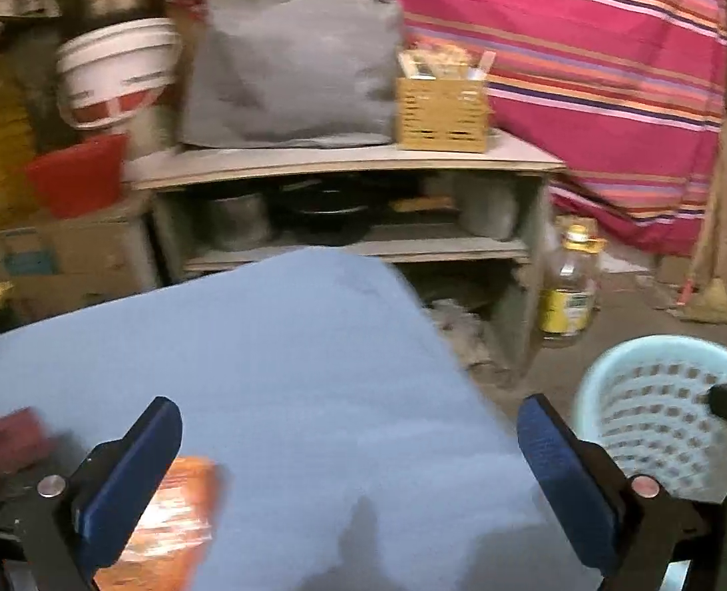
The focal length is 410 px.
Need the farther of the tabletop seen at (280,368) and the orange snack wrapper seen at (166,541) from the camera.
tabletop
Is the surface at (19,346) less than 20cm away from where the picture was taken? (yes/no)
No
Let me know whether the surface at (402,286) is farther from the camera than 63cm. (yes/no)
No
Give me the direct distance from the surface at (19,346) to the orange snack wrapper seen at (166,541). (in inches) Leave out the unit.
12.5
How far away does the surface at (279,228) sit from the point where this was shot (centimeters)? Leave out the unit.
86.2
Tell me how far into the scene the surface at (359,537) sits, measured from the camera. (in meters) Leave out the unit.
0.200
